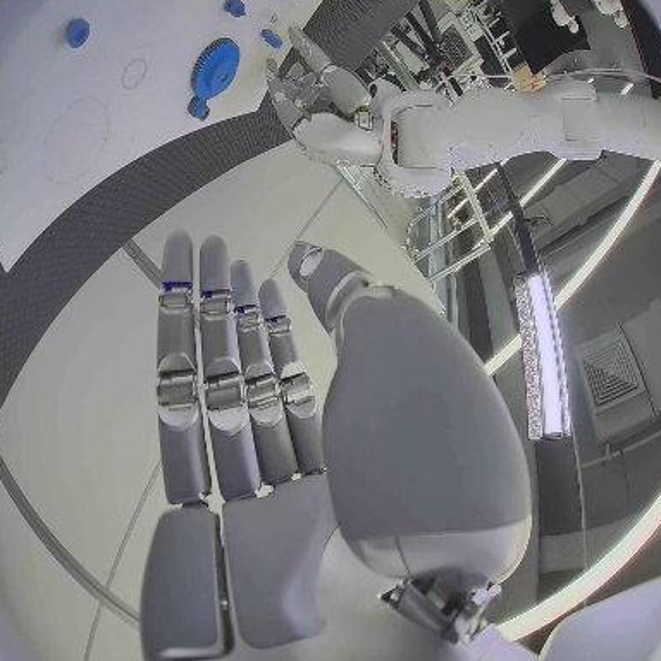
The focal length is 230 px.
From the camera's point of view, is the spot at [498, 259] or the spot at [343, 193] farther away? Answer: spot at [498, 259]
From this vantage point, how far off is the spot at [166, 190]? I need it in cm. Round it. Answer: 26
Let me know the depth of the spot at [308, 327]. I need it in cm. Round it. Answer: 106
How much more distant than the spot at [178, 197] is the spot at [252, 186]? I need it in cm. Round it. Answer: 75
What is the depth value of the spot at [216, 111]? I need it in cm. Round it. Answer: 23
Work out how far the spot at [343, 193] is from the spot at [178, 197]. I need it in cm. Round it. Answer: 105
